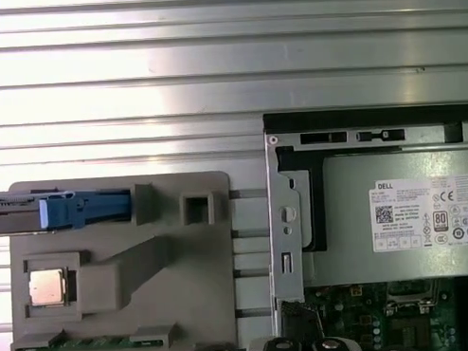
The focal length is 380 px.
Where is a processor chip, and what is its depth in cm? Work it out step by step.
Pixel: (49, 286)
Edge pixels: (30, 289), (65, 286)
Size in the image = √((65 − 30)² + (289 − 286)²) = 35 px
Real size ≈ 3.3 cm
Distance from the camera = focal length × real size ÷ size in the image = 380 × 3.3 ÷ 35 = 35.8 cm
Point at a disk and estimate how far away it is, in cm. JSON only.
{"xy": [83, 209], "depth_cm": 25.1}
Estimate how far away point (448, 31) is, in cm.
38.9
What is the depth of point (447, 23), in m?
0.389
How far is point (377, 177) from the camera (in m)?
0.222
